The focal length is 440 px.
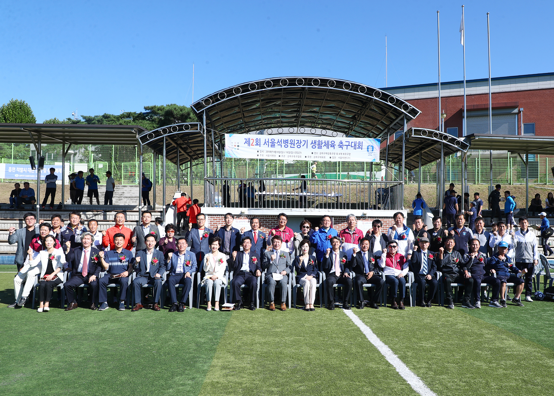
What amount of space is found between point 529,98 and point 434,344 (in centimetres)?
3397

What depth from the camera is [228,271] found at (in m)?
7.88

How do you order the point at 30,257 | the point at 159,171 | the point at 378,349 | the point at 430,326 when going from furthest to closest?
the point at 159,171 > the point at 30,257 > the point at 430,326 > the point at 378,349

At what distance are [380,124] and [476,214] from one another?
453 centimetres

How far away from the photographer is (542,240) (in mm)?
13203

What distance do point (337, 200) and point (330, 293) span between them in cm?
764

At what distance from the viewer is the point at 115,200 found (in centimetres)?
2278

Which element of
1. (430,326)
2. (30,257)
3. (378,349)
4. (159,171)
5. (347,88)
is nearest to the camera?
(378,349)

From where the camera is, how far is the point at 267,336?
5.83 metres

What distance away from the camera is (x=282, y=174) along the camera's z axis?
2572 cm

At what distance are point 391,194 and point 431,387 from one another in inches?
411

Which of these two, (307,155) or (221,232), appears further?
(307,155)

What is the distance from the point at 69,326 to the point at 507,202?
14.3 m

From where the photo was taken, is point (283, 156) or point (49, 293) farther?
point (283, 156)

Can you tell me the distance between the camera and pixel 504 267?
8.18 metres

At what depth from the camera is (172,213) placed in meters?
13.5

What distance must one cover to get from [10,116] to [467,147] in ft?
126

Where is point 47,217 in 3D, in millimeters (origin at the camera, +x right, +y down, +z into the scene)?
(-8030, 696, 15398)

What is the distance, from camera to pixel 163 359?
4.85 m

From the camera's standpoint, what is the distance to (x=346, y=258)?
8.06 metres

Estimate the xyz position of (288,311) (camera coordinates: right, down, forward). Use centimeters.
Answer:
(19, 191, 738)

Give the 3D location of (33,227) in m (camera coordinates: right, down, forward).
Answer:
(-4.60, 0.55, 8.31)

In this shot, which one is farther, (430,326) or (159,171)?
(159,171)
